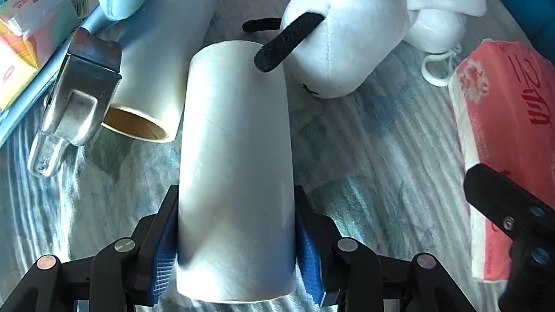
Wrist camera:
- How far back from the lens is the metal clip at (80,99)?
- approx. 8.2 centimeters
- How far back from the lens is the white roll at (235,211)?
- approx. 8.2 centimeters
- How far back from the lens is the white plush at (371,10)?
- approx. 9.3 centimeters
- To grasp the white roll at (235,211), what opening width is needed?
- approx. 4.0 centimeters
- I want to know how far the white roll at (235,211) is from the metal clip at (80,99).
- approx. 6.4 centimeters
